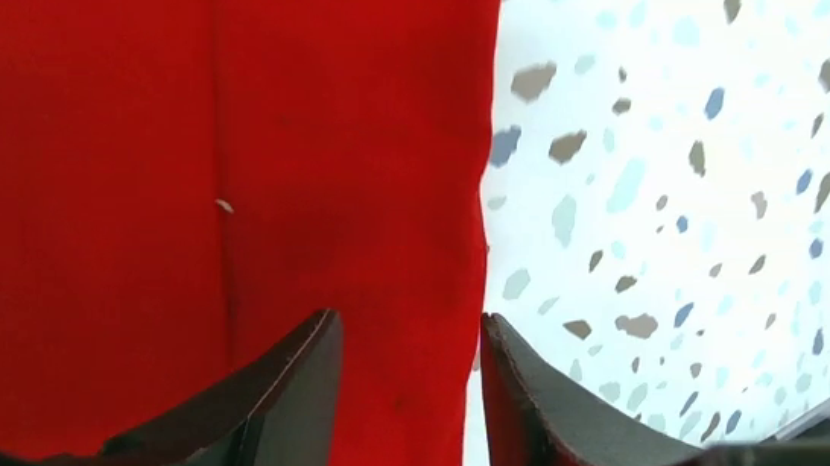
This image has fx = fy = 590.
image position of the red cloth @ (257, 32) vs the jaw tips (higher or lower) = higher
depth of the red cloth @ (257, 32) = 6.1 inches
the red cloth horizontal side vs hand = left
